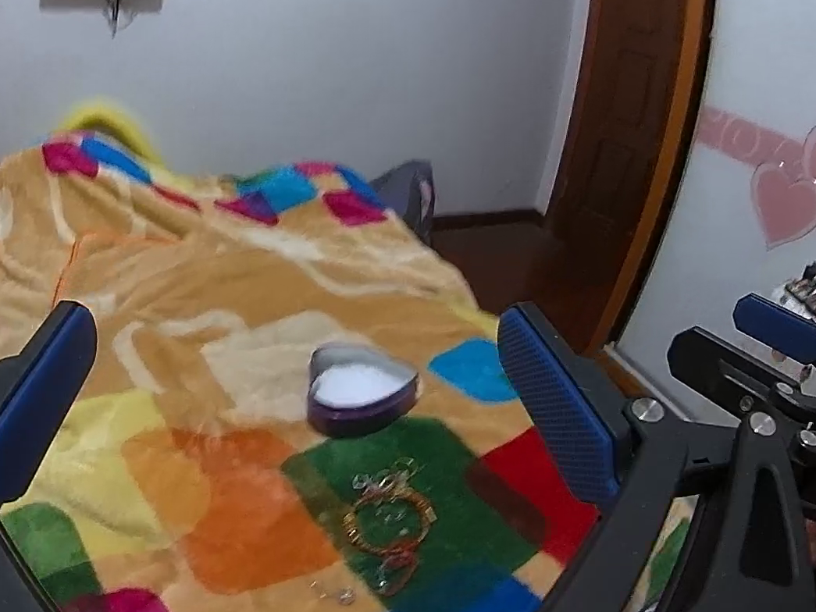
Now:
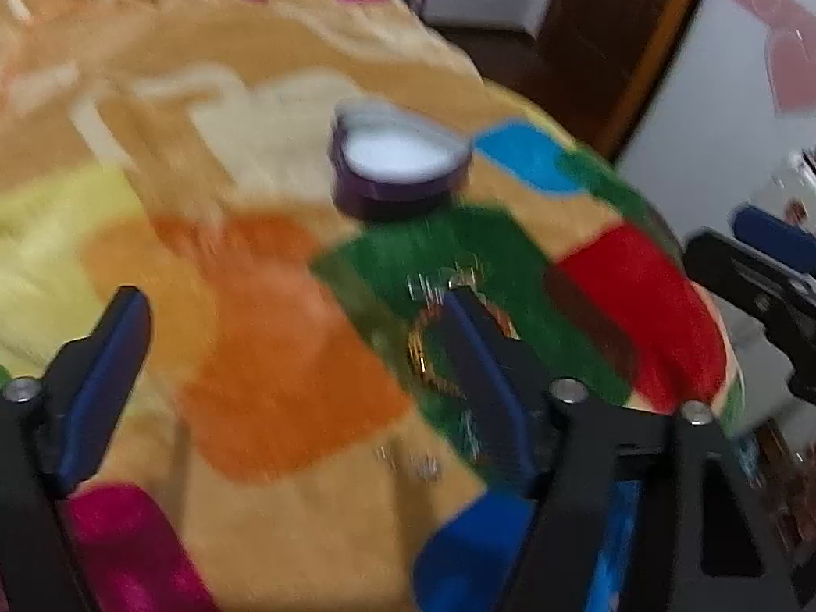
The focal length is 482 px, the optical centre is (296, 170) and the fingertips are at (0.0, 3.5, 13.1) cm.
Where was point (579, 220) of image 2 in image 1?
[506, 424]
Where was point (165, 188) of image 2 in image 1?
[182, 407]
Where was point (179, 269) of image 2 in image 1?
[188, 464]
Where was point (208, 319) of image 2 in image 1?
[204, 496]
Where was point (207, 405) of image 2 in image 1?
[199, 547]
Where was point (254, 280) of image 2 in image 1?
[238, 473]
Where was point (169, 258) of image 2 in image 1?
[181, 456]
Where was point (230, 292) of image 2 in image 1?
[221, 480]
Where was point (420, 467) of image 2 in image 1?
[340, 594]
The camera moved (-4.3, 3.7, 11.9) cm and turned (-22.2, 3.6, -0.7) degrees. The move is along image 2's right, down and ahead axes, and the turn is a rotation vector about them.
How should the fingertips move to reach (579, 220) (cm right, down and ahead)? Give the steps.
In image 1: (506, 424)
Lens distortion: noticeable, but triangulation still works here
Corrected for the turn = (506, 424) rotated by (22.2, -3.6, 0.7) degrees = (448, 216)
Parallax in x = 448 - 579 = -131 px
Pixels from centre = 448 - 296 = 152 px
Depth = (focal length · move right - pixels from centre · move ahead) / parallax = (482 · (-4.3) - 152 · 11.9) / (-131) = (-2072.6 - 1808.8) / (-131) = -3881.4 / (-131) = 29.6 cm
Right of the camera ≈ 19.9 cm
Down from the camera ≈ 3.5 cm
Offset = (right, down, depth) - fingertips = (19.9, 3.5, 29.6) - (0.0, 3.5, 13.1) = (19.9, 0.0, 16.5) cm
Between the fingers? no
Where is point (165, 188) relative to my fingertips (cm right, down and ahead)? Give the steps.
In image 1: (182, 407)
Lens distortion: too large to triangulate
Depth by eye ≈ 25.5 cm
Right of the camera ≈ -7.1 cm
Down from the camera ≈ 1.0 cm
Offset = (right, down, depth) - fingertips = (-7.1, 1.0, 25.5) - (0.0, 3.5, 13.1) = (-7.1, -2.5, 12.4) cm
Between the fingers? no
